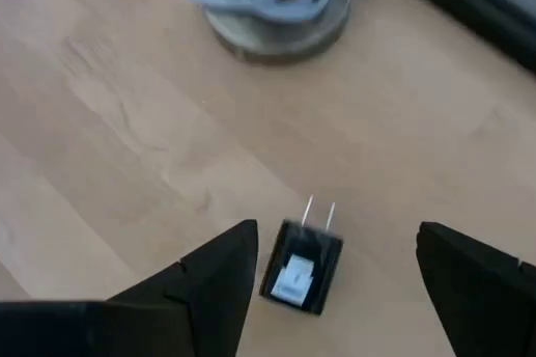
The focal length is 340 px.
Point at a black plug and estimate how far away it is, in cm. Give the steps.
Pixel: (302, 269)
Endpoints: (276, 243), (336, 263)
Size in pixels = √((336 − 276)² + (263 − 243)²) = 63 px
Real size ≈ 3.0 cm
Depth = focal length × real size ÷ size in pixels = 340 × 3.0 ÷ 63 = 16.2 cm
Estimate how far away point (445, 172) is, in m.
0.197
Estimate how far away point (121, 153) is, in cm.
20.0
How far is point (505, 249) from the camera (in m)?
0.186
